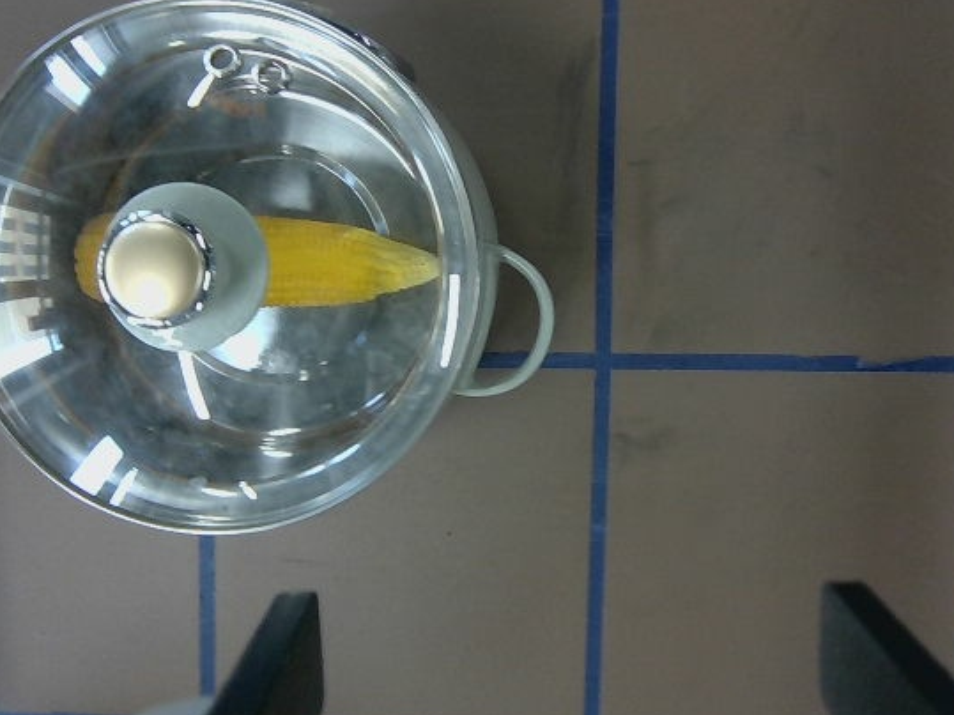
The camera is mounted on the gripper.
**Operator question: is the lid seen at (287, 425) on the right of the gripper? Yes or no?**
No.

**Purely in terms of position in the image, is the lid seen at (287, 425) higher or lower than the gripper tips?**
Higher.

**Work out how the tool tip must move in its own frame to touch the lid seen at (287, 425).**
0.124 metres to the left, 0.030 metres down, 0.260 metres forward.

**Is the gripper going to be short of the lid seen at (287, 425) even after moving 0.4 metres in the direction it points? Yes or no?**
No.

